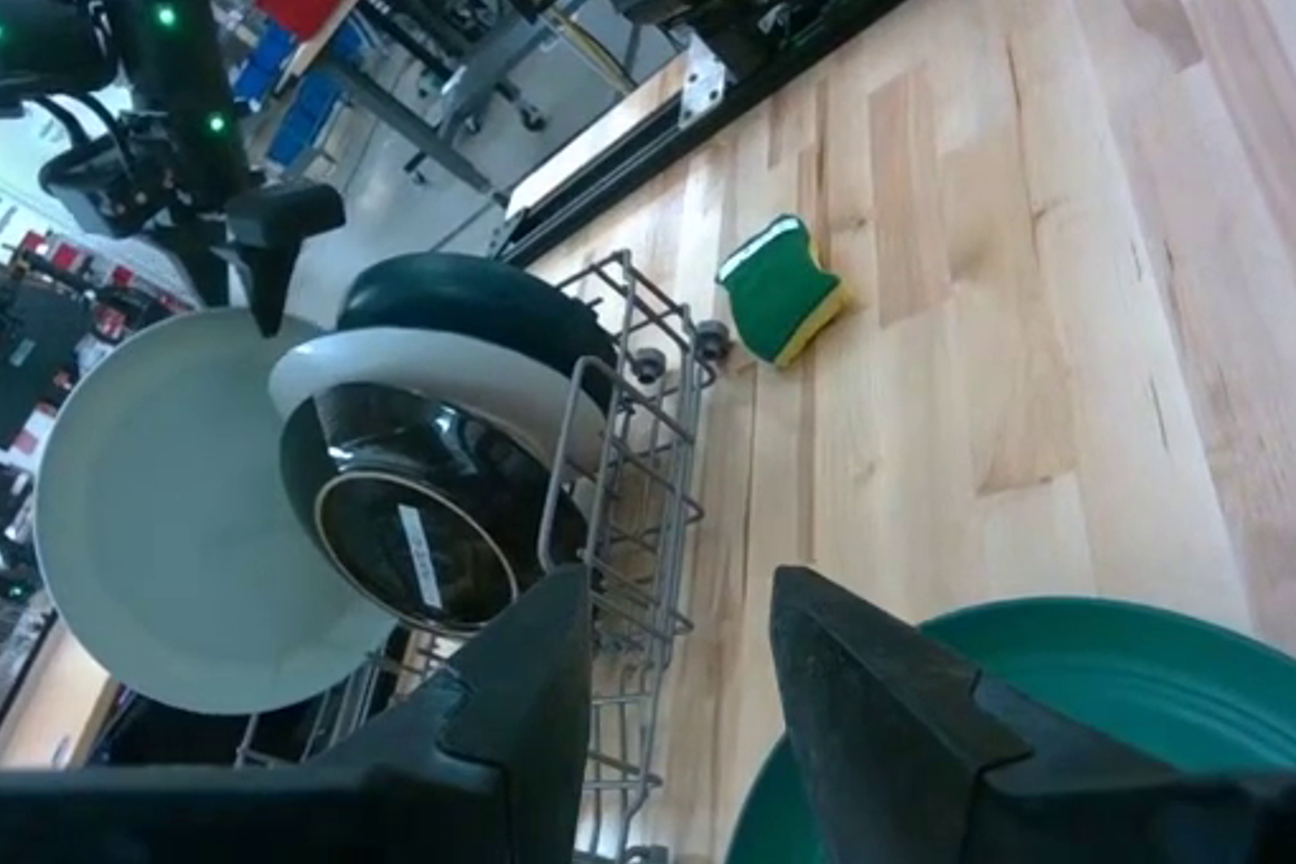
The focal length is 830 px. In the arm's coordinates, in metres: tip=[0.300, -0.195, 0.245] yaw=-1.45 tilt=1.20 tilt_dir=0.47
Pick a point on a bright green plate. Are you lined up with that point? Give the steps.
Bright green plate: pixel (1142, 672)
Going straight down, the gripper lands: below the image
Error right in the image ≈ 0.018 m
Error up in the image ≈ 0.074 m
Image right, in the arm's axes = (cos(yaw), sin(yaw)) = (cos(-1.45), sin(-1.45)) = (0.121, -0.993)
Image up, in the arm's axes = (-sin(yaw), cos(yaw)) = (0.993, 0.121)
Move = error right * image right + error up * image up = 0.018 * (0.121, -0.993) + 0.074 * (0.993, 0.121) = (0.076, -0.009) m
New position = tip + move = (0.300, -0.195) + (0.076, -0.009) = (0.376, -0.204) m
Distance to move = sqrt(0.076^2 + (-0.009)^2) = 0.077 m
Lined up (within 0.02 m)? 0.077 >= 0.02, so no
